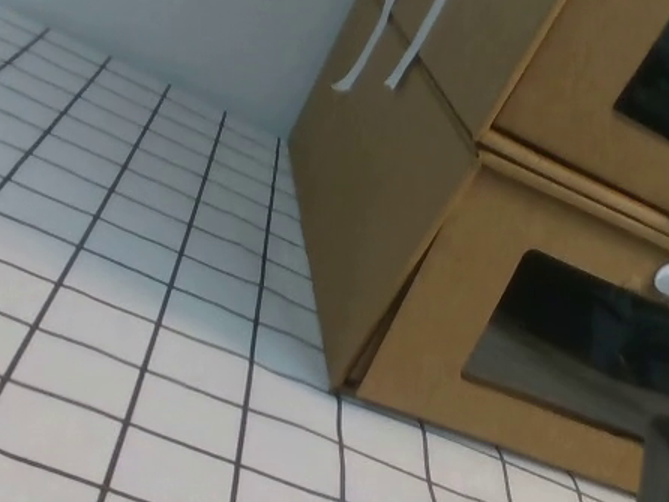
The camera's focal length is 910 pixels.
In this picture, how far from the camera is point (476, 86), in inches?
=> 16.9 in
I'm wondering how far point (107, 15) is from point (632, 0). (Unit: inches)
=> 17.3 in
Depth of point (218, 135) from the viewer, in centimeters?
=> 68.6 cm
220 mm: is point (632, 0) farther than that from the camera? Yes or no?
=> yes
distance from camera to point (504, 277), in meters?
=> 0.433 m
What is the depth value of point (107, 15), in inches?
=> 27.6 in
